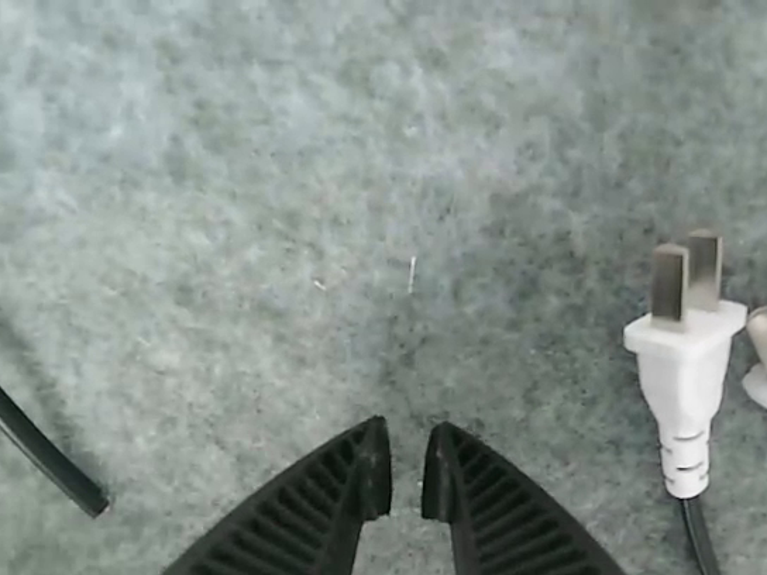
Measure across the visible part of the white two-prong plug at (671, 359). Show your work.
Real size: about 1.9 cm
Endpoints: (632, 351), (725, 372)
Size in the image = sqrt((725 - 632)^2 + (372 - 351)^2) = 95 px
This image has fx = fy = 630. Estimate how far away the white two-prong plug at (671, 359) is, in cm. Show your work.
Depth = focal length * real size / size in the image = 630 * 1.9 / 95 = 12.6 cm
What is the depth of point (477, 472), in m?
0.11
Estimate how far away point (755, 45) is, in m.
0.12
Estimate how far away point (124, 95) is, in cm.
11.8
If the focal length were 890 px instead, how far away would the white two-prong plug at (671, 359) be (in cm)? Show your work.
Depth = focal length * real size / size in the image = 890 * 1.9 / 95 = 17.8 cm
